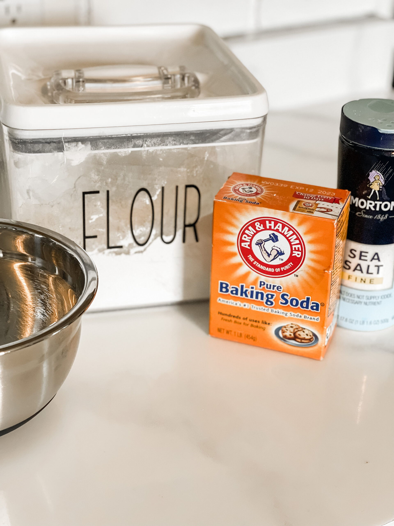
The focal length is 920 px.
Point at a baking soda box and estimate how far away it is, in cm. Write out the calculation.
Pixel: (277, 263)
Opposite edges: (277, 179), (277, 350)
Apparent span = 350 - 179 = 171 px
Physical span ≈ 13.3 cm
Distance from the camera = focal length · physical span / apparent span = 920 · 13.3 / 171 = 71.6 cm
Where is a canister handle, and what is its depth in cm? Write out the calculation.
Pixel: (121, 84)
Opposite edges: (44, 86), (198, 81)
Apparent span = √((198 - 44)² + (86 - 81)²) = 154 px
Physical span ≈ 12.7 cm
Distance from the camera = focal length · physical span / apparent span = 920 · 12.7 / 154 = 75.9 cm
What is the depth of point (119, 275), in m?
0.763
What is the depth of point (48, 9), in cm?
95.6
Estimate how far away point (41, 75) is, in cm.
77.0
